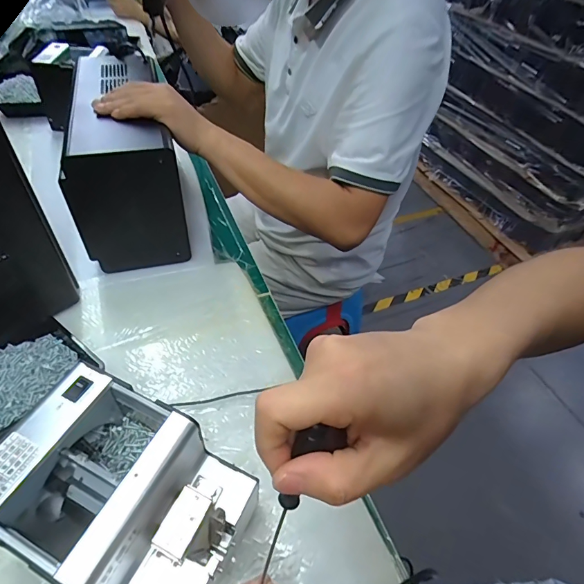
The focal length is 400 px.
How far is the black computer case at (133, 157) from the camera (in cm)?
64.0
